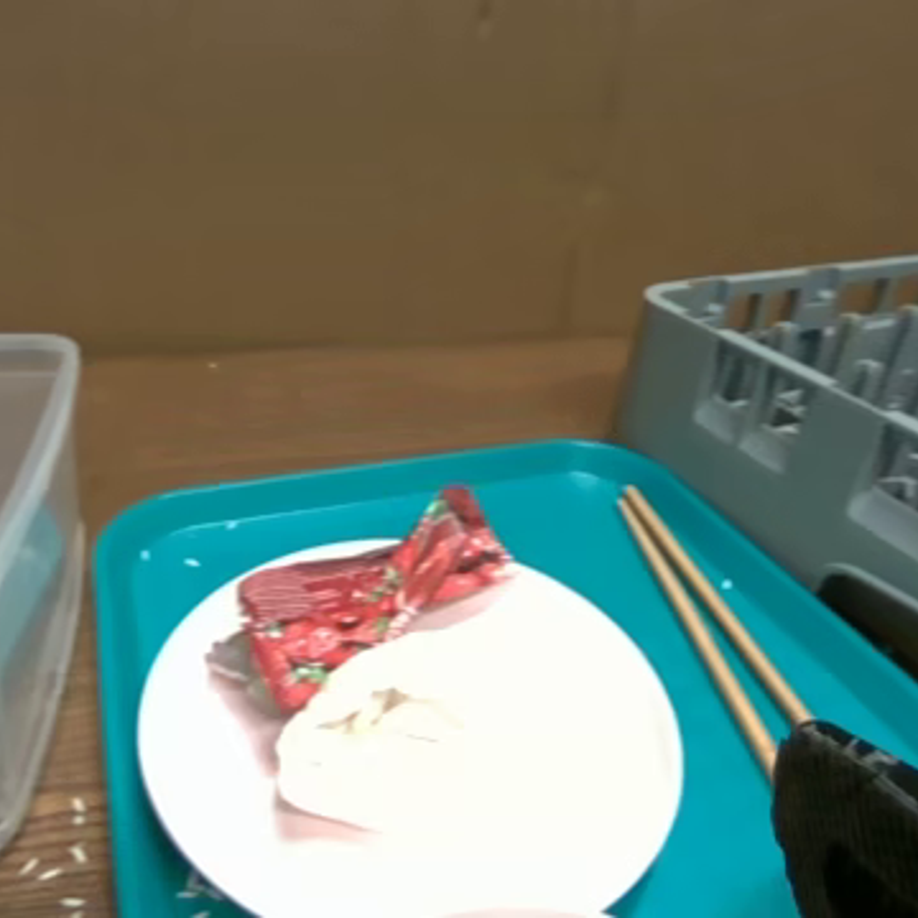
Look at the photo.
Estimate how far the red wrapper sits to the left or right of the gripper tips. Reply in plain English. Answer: Compared with the fingertips, the red wrapper sits off to the side by 2.3 centimetres to the left.
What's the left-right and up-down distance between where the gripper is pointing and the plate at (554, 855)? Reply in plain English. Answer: To aim the arm at the plate, jog it 5.4 centimetres to the right and 15.2 centimetres down.
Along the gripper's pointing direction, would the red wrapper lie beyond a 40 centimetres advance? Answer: no
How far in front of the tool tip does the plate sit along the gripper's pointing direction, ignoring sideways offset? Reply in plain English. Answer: The forward distance from the fingertips along the approach axis to the plate is 10.7 centimetres.
